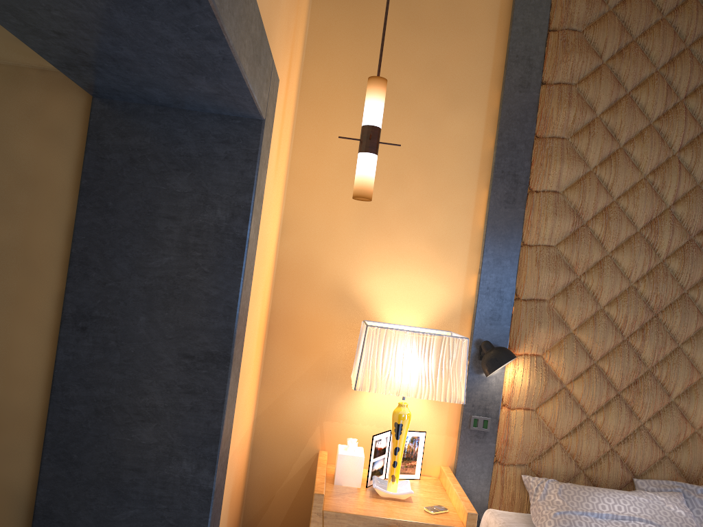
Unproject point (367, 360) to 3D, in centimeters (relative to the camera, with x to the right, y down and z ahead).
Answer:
(7, 38, 272)

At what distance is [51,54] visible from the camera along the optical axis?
5.46 feet

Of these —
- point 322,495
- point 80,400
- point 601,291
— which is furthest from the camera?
point 601,291

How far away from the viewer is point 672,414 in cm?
323

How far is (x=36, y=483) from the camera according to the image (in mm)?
2065

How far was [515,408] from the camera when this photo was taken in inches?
128

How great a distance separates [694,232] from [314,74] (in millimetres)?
2222

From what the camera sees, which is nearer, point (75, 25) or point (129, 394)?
point (75, 25)

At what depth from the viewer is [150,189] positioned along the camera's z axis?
205 centimetres

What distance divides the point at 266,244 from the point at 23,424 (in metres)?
1.23

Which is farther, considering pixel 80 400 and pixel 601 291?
pixel 601 291

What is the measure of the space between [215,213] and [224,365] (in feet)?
1.68

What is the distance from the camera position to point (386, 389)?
2.72 meters

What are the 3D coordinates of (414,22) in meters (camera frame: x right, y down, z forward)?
(0.34, -1.39, 3.34)

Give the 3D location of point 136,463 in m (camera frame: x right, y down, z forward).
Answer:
(-0.72, 0.63, 2.03)

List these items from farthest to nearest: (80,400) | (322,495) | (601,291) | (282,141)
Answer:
(601,291) > (282,141) > (322,495) > (80,400)

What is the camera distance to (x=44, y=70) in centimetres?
209

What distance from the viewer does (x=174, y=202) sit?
2053mm

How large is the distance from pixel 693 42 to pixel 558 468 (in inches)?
94.8

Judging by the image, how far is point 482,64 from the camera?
3.34 m

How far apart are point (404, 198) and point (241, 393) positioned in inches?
54.4

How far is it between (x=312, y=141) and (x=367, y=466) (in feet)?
5.86
